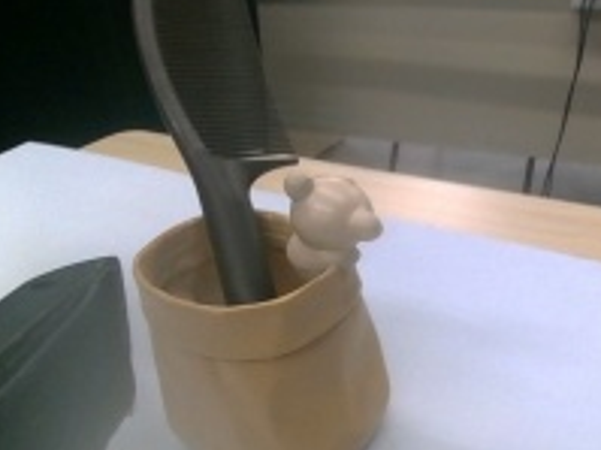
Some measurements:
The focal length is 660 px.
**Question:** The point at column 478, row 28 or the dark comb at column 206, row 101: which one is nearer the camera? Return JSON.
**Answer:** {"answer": "dark comb at column 206, row 101"}

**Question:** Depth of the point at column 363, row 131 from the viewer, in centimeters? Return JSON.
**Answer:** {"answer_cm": 174.1}

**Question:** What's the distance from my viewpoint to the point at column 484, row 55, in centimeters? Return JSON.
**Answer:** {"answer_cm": 144.5}

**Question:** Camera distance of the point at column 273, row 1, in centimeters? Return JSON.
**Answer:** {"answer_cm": 171.9}

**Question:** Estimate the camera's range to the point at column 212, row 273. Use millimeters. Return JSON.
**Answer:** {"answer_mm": 264}

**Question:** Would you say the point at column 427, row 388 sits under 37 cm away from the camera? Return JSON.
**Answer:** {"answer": true}

